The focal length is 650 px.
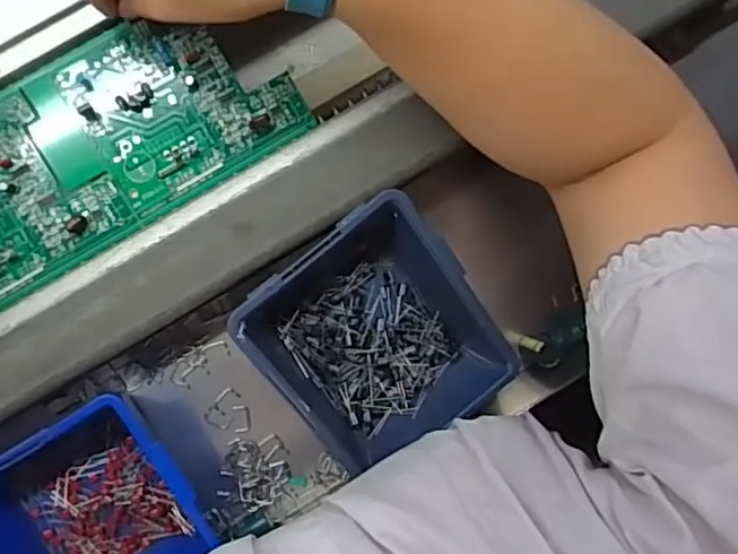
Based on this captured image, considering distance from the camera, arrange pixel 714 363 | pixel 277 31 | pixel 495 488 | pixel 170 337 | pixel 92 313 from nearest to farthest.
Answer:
1. pixel 714 363
2. pixel 495 488
3. pixel 92 313
4. pixel 170 337
5. pixel 277 31

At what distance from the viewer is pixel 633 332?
27.7 centimetres

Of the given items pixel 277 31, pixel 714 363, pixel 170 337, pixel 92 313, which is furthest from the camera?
pixel 277 31

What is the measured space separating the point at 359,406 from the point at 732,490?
0.219 metres

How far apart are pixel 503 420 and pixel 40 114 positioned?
0.293 metres

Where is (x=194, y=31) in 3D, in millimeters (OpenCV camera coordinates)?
(-93, -130, 340)

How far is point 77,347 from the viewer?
12.78 inches

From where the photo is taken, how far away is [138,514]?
15.28 inches

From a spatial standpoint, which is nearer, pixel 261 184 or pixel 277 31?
pixel 261 184

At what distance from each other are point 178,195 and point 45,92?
3.34 inches

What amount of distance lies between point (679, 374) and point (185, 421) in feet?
0.917

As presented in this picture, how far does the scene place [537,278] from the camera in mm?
451

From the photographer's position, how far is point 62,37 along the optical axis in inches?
12.82

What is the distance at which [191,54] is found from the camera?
34.0cm

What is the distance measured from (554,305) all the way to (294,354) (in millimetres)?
177

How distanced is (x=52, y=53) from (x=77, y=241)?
0.097m

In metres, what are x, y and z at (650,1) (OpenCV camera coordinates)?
(0.156, -0.153, 0.376)

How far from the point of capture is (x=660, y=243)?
0.294 metres

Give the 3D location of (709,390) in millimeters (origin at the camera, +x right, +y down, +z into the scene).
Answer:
(126, 42, 248)

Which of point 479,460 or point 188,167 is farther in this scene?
point 188,167

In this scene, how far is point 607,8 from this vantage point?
37.7 centimetres

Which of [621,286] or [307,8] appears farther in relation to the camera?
[621,286]

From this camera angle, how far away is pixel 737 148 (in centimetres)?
47.5
